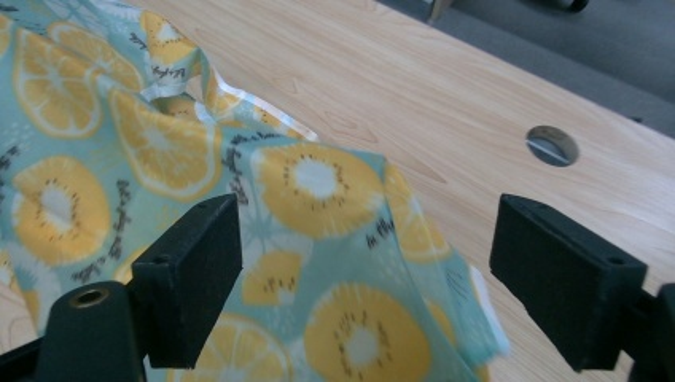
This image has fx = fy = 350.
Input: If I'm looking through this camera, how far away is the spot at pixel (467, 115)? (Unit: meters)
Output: 0.339 m.
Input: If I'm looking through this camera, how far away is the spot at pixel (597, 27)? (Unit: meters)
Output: 1.428 m.
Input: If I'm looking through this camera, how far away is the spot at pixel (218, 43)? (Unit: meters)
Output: 0.378 m.
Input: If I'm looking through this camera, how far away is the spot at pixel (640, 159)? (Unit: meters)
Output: 0.319 m.
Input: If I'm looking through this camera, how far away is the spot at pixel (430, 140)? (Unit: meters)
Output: 0.321 m.
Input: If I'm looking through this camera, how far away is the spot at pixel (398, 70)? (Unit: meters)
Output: 0.367 m.
